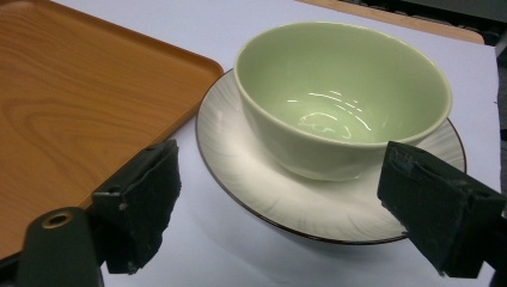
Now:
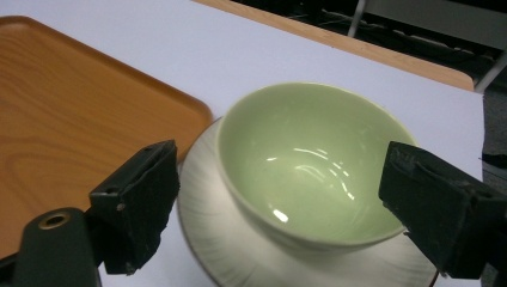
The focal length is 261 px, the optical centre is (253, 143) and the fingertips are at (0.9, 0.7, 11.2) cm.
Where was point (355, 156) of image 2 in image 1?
[370, 94]
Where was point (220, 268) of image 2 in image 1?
[246, 197]
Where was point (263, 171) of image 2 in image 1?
[279, 114]
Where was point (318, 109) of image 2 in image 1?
[332, 48]
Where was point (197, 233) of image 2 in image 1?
[222, 170]
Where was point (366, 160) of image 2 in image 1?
[383, 95]
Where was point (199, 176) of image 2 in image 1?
[216, 121]
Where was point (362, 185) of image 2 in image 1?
[380, 119]
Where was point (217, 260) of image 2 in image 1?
[242, 191]
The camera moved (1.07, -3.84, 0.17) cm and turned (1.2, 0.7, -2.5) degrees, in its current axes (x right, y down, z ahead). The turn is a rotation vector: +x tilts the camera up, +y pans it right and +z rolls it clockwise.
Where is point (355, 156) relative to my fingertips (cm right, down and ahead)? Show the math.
In image 1: (370, 94)
Lens distortion: small
Without the rotation = (370, 94) rotated by (-1.2, -0.7, 2.5) degrees = (368, 105)
Shift in y = 105 - 156 = -51 px
Pixels from centre = 105 - 143 = -38 px
Depth = (focal length * move down - pixels from centre * move ahead) / shift = (261 * (-3.84) - (-38) * 0.17) / (-51) = (-1002.24 - (-6.46)) / (-51) = -995.78 / (-51) = 19.5 cm
Right of the camera = (x - centre x) * depth / focal length = (355 - 253) * 19.5 / 261 = 7.6 cm
Down from the camera = (y - centre y) * depth / focal length = (156 - 143) * 19.5 / 261 = 1.0 cm
From the fingertips = (right, down, depth) - fingertips = (7.6, 1.0, 19.5) - (0.9, 0.7, 11.2) = (6.7, 0.3, 8.3) cm
Is that point where the fingertips would close? no
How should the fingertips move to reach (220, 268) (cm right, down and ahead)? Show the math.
In image 1: (246, 197)
Lens distortion: small
Without the rotation = (246, 197) rotated by (-1.2, -0.7, 2.5) degrees = (240, 202)
Shift in y = 202 - 268 = -66 px
Pixels from centre = 202 - 143 = 59 px
Depth = (focal length * move down - pixels from centre * move ahead) / shift = (261 * (-3.84) - 59 * 0.17) / (-66) = (-1002.24 - 10.03) / (-66) = -1012.27 / (-66) = 15.3 cm
Right of the camera = (x - centre x) * depth / focal length = (220 - 253) * 15.3 / 261 = -1.9 cm
Down from the camera = (y - centre y) * depth / focal length = (268 - 143) * 15.3 / 261 = 7.3 cm
From the fingertips = (right, down, depth) - fingertips = (-1.9, 7.3, 15.3) - (0.9, 0.7, 11.2) = (-2.8, 6.6, 4.1) cm
Is that point where the fingertips would close? no
